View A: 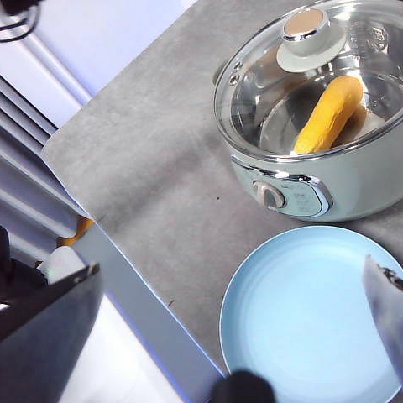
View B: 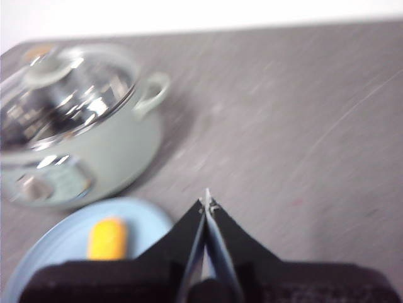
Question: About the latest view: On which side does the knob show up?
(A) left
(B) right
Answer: (A) left

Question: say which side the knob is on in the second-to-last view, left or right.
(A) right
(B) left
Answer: (A) right

